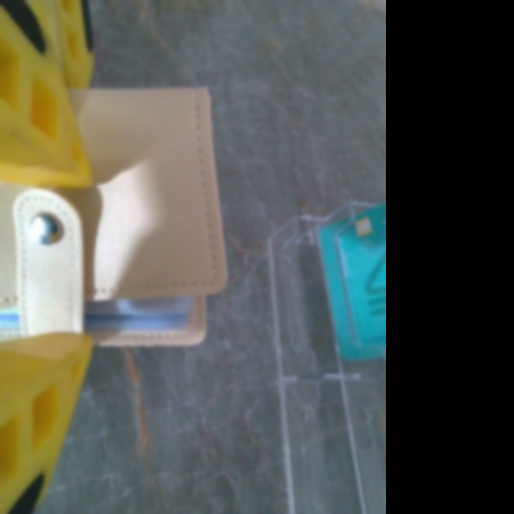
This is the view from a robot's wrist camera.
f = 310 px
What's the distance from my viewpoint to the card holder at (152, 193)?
Measured from the camera, the card holder at (152, 193) is 0.091 m away.
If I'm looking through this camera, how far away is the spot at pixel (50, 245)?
The range from the camera to the spot at pixel (50, 245) is 0.086 m.
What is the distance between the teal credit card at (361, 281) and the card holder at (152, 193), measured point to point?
Measured in 3D, the distance from the teal credit card at (361, 281) to the card holder at (152, 193) is 0.143 m.
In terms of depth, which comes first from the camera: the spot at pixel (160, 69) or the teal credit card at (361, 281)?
The nearer to the camera, of the spot at pixel (160, 69) and the teal credit card at (361, 281), is the teal credit card at (361, 281).
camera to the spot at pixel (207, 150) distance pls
In camera coordinates, the spot at pixel (207, 150) has a depth of 0.090 m.
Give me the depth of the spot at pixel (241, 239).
The spot at pixel (241, 239) sits 0.225 m from the camera.
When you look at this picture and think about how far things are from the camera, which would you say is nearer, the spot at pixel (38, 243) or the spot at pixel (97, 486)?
Of the spot at pixel (38, 243) and the spot at pixel (97, 486), the shallower in depth is the spot at pixel (38, 243).
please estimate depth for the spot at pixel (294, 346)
The photo places the spot at pixel (294, 346) at a depth of 0.198 m.
